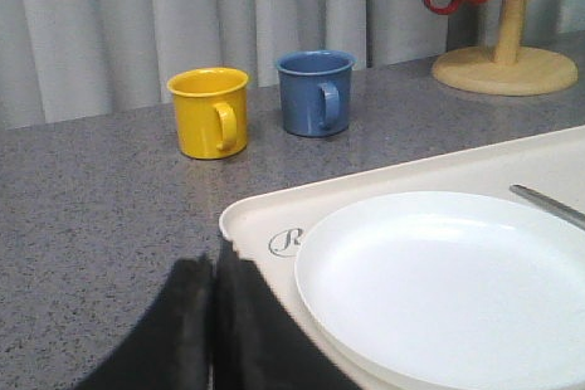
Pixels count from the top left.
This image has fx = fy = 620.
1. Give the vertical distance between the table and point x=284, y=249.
0 mm
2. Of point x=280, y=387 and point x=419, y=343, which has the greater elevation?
Point x=280, y=387
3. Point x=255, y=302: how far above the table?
179 mm
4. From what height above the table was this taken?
243 mm
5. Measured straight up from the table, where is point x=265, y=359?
184 mm
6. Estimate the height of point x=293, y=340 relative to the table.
182 mm
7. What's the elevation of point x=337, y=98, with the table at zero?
44 mm
